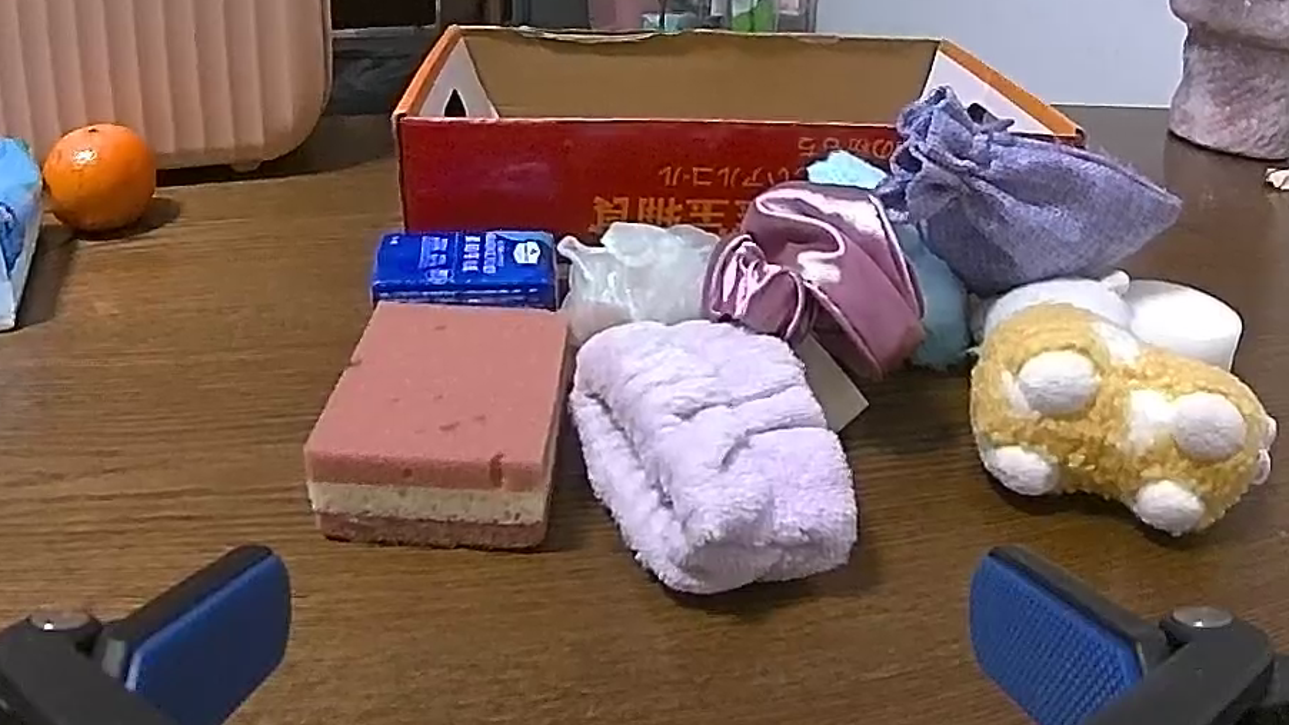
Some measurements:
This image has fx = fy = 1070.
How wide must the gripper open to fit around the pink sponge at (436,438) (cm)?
It's about 7cm across.
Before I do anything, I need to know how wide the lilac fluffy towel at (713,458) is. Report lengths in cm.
That'd be about 7cm.
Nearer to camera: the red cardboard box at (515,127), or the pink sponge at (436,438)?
The pink sponge sits closer.
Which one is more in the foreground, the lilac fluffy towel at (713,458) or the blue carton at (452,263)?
The lilac fluffy towel is the nearer one.
